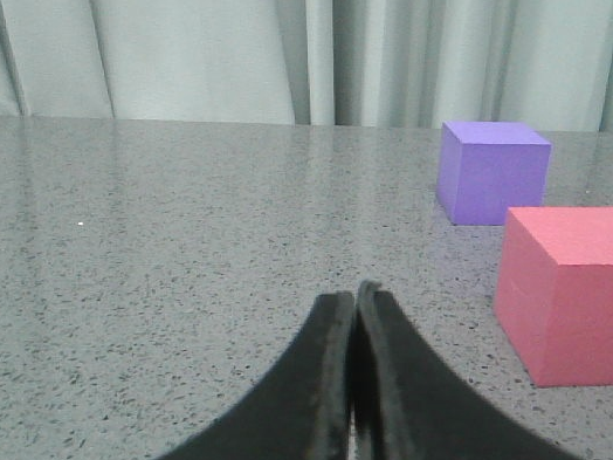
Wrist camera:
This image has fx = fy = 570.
[request] How wide should I open the fingers to get around the purple cube at (494, 163)?
[reply] Approximately 8 cm.
